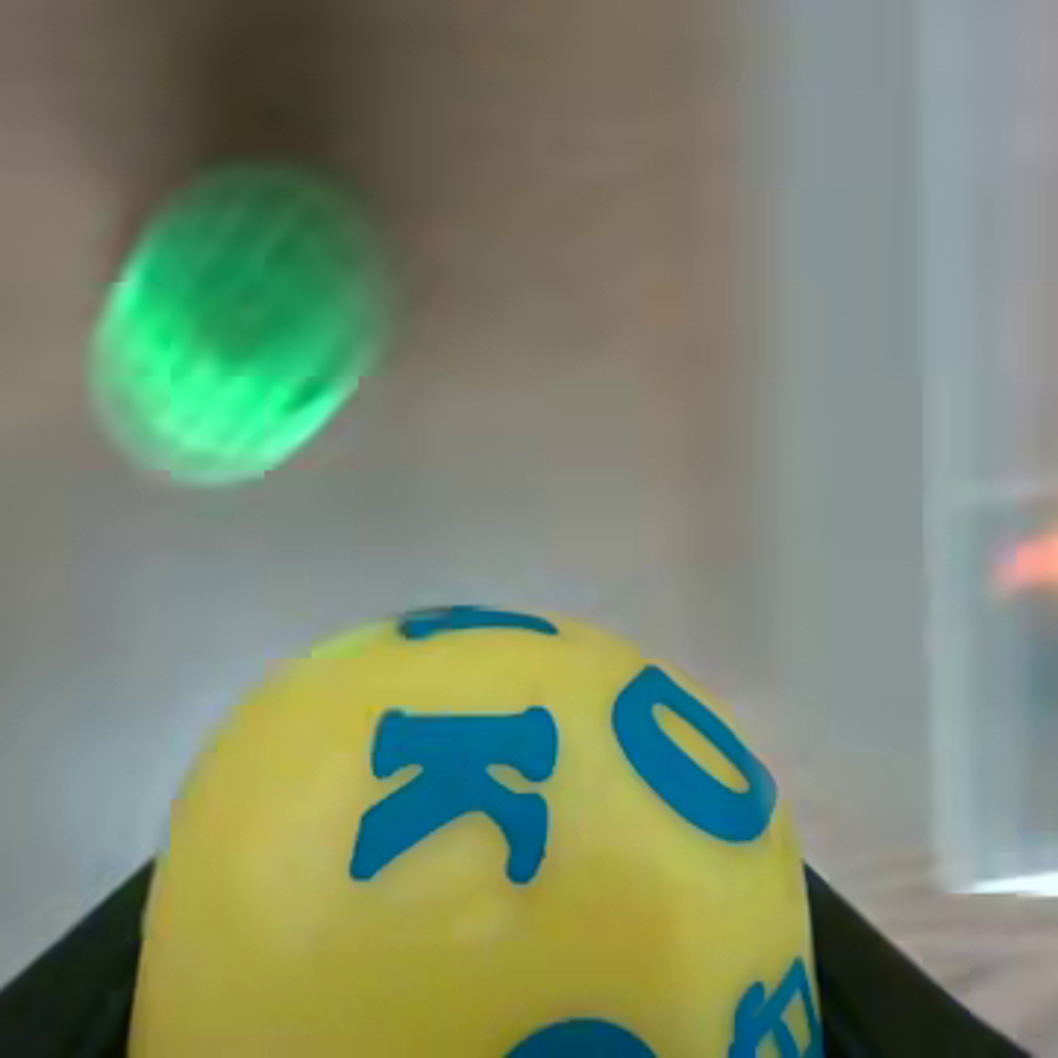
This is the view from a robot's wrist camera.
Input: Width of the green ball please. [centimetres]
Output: 5.3
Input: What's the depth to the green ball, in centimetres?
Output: 19.3
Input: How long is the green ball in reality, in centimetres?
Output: 7.7
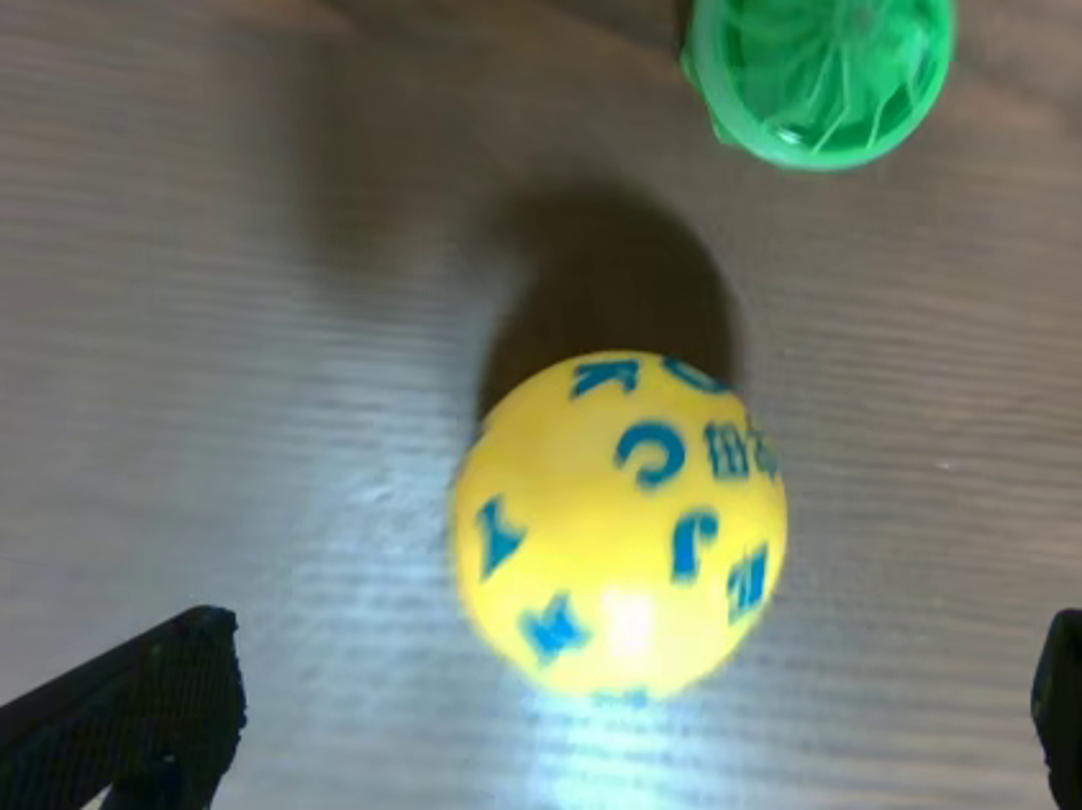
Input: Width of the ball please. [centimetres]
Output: 6.0
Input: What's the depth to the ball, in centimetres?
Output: 13.4
